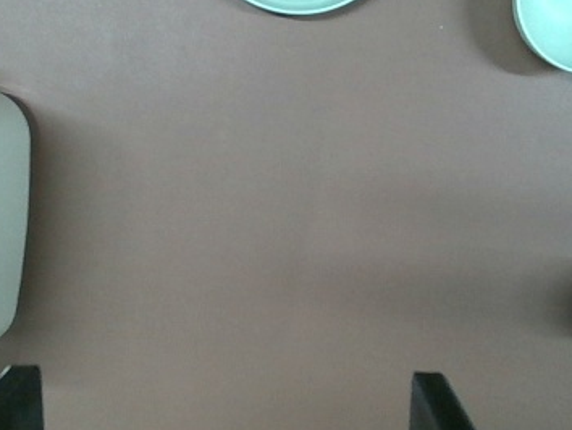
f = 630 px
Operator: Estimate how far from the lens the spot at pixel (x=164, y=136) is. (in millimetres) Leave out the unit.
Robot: 596
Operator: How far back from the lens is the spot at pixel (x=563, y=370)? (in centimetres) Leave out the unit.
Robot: 64.2
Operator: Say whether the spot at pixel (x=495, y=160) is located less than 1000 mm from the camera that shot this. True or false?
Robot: True
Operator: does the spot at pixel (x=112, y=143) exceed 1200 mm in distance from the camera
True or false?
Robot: False
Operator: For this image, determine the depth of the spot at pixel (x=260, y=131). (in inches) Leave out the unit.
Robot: 23.4
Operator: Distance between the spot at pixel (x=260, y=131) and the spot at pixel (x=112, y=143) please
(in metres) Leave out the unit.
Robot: 0.144
